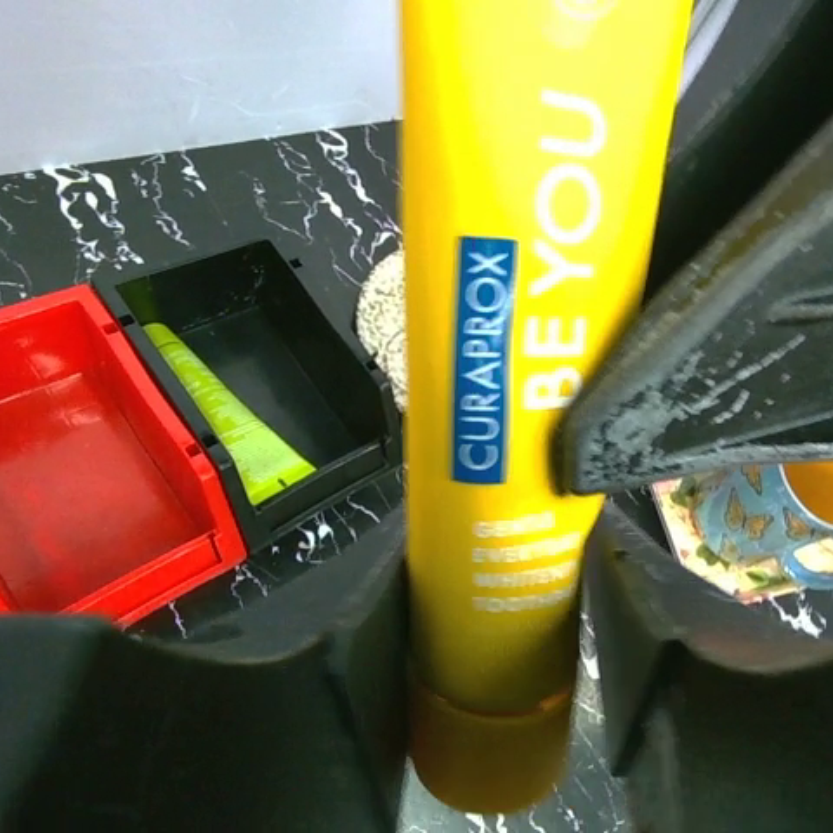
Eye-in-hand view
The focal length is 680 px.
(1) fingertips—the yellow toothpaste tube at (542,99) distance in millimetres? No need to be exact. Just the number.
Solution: 92
